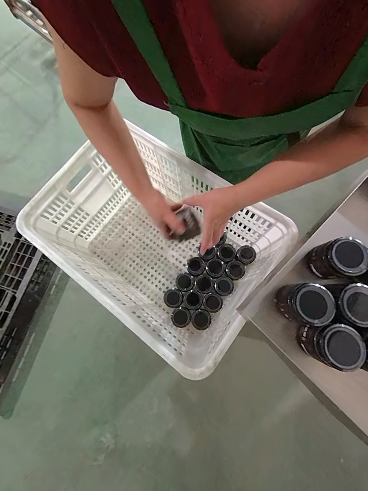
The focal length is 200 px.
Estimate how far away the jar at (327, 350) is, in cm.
33.5
